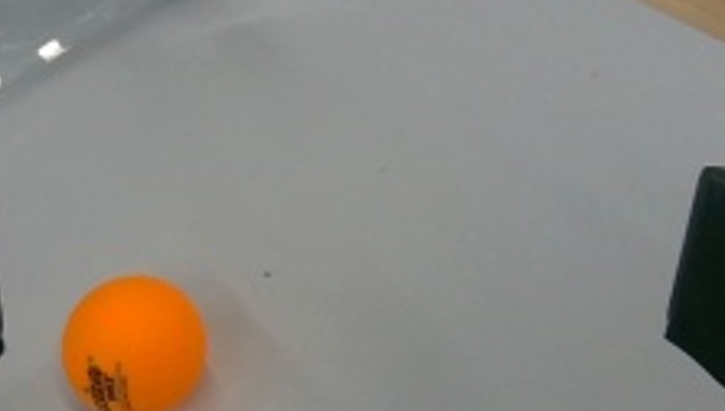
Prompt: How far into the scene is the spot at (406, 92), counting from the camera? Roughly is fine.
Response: 29 centimetres

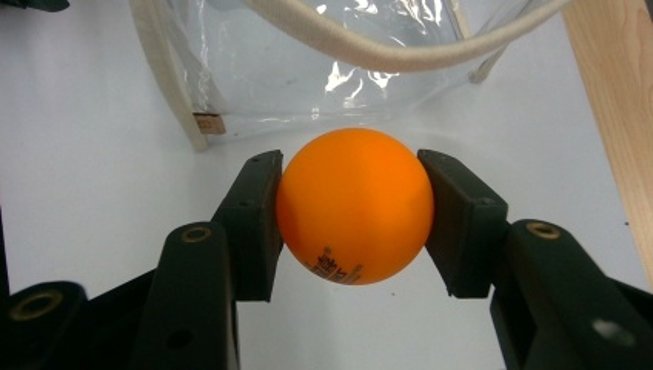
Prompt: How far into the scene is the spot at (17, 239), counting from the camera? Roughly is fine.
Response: 26 centimetres

